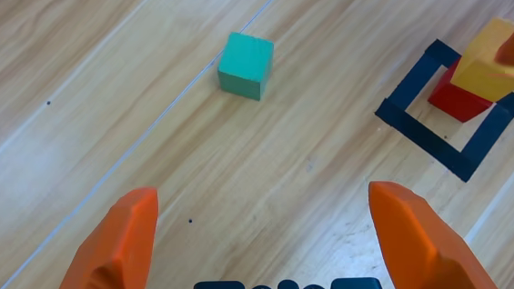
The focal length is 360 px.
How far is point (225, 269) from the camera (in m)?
0.32
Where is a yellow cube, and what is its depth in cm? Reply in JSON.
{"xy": [490, 80], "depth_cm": 27.1}
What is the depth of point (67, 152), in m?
0.34
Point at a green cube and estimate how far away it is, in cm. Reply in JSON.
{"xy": [246, 64], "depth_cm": 30.9}
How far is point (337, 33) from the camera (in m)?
0.35
